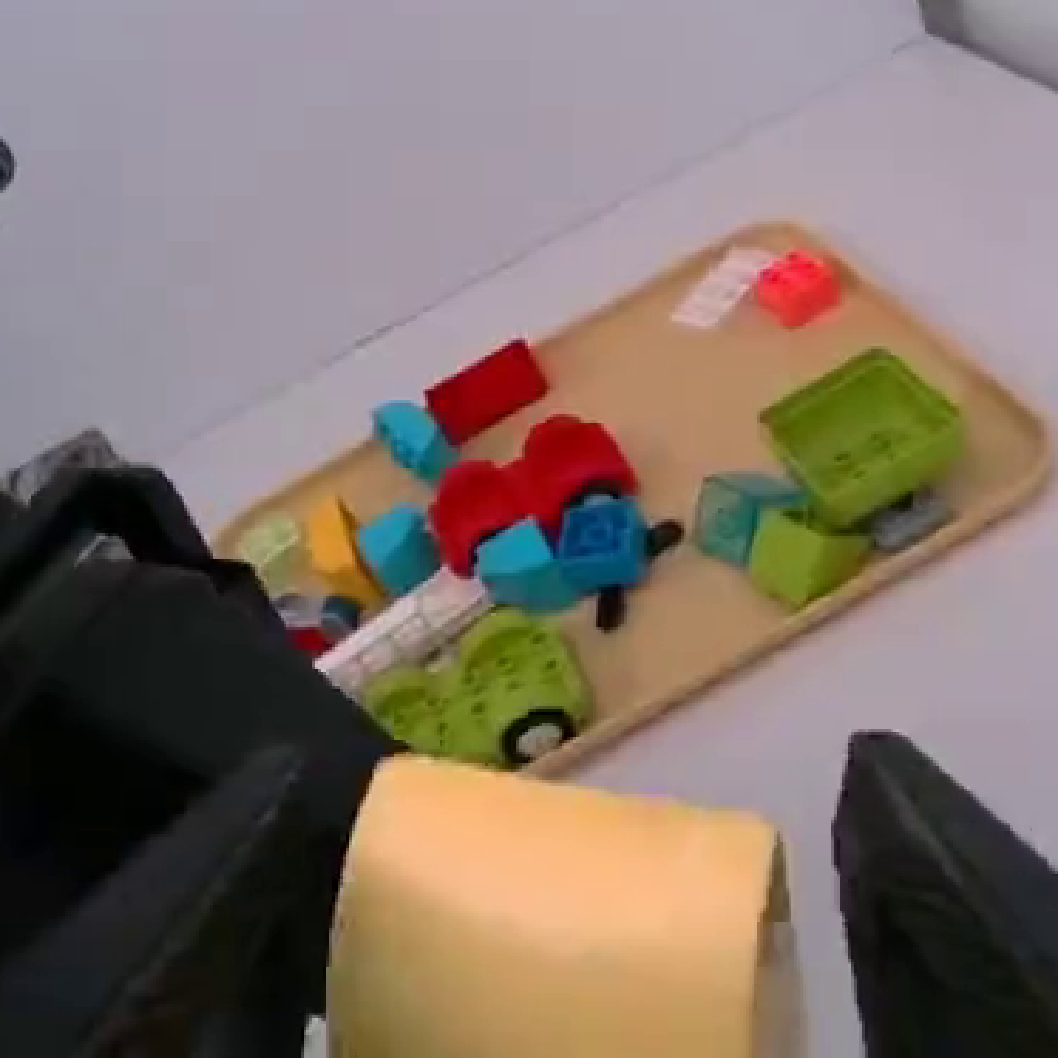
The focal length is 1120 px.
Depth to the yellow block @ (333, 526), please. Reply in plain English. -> Close to 55.2 centimetres.
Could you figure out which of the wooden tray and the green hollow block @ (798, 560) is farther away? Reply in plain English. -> The wooden tray, I'd say.
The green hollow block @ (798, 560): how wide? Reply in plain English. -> About 3.8 centimetres.
